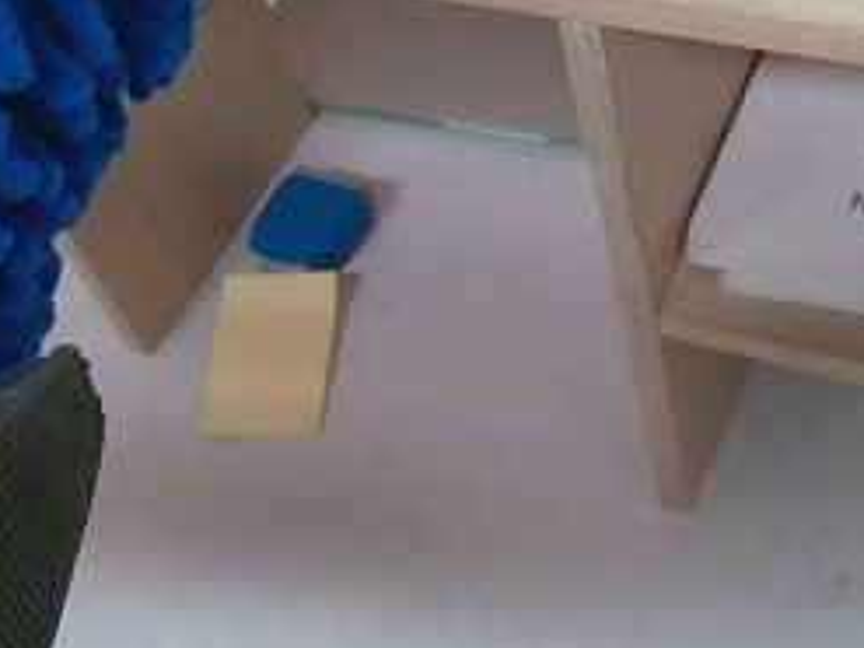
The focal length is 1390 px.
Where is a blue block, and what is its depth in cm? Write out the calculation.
Location: (313, 225)
Endpoints: (263, 210), (361, 237)
Apparent size = sqrt((361 - 263)^2 + (237 - 210)^2) = 102 px
Actual size ≈ 4.6 cm
Depth = focal length * actual size / apparent size = 1390 * 4.6 / 102 = 62.7 cm
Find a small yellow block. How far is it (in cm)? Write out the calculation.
Location: (274, 320)
Endpoints: (216, 345), (330, 363)
Apparent size = sqrt((330 - 216)^2 + (363 - 345)^2) = 115 px
Actual size ≈ 5.1 cm
Depth = focal length * actual size / apparent size = 1390 * 5.1 / 115 = 61.6 cm
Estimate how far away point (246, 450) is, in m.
0.56
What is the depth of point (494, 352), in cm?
56.9
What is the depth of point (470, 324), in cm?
58.1
